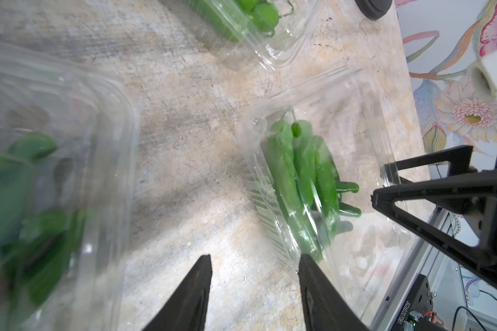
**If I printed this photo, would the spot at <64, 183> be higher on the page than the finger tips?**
Yes.

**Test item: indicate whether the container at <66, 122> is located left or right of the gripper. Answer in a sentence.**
Relative to the end effector, the container at <66, 122> falls on the left.

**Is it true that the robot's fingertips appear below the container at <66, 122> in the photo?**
Yes.

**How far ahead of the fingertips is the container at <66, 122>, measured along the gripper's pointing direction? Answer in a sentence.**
The approach-axis offset between the TCP and the container at <66, 122> is 43 mm.

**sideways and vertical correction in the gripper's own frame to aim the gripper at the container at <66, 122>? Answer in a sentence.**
Move the gripper 110 mm to the left and 59 mm up.

